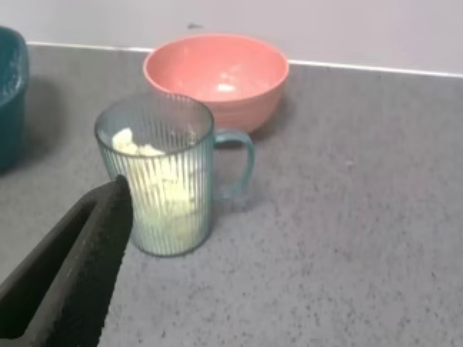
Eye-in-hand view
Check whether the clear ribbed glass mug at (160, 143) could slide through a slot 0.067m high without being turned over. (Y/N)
N

